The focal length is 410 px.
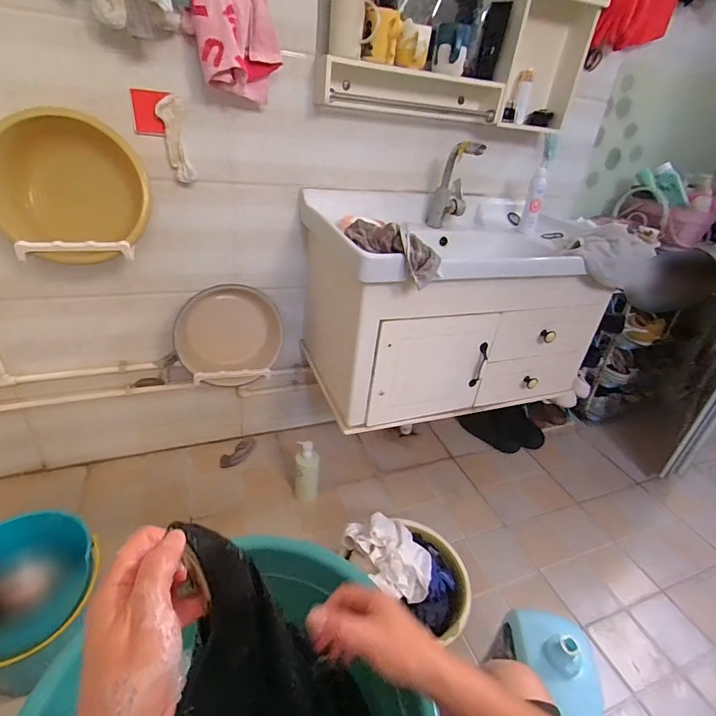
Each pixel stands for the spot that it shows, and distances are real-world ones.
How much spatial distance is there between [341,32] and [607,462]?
5.547 ft

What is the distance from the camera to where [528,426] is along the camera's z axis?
1.647 meters

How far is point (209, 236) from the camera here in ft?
3.789

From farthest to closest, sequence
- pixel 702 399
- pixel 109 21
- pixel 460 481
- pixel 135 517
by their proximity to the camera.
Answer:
1. pixel 702 399
2. pixel 460 481
3. pixel 135 517
4. pixel 109 21

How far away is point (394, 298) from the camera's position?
874mm

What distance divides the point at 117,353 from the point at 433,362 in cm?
92.6

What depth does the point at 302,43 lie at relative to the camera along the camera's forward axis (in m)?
0.978

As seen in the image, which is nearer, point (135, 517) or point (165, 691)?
point (165, 691)

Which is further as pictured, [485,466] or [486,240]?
[485,466]

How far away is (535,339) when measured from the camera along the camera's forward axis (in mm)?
1136

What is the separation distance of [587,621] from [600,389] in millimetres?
1016

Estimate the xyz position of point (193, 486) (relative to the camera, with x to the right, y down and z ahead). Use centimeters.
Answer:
(-54.1, 42.0, 135.6)

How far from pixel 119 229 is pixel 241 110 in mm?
416

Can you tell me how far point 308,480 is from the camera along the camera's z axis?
1.264 metres

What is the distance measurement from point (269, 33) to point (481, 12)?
599mm

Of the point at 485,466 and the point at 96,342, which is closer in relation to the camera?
the point at 96,342

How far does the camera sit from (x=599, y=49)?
1133 millimetres

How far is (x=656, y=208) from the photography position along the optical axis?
4.486ft

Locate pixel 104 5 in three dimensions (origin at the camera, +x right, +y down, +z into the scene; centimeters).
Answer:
(-46.6, -64.9, 73.1)

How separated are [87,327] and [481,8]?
4.511 ft

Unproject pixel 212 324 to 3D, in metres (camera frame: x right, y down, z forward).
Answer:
(-0.412, -0.095, 1.157)

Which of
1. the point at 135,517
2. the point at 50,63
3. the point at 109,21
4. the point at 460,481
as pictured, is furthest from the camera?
the point at 460,481

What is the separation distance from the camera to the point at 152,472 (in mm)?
1407
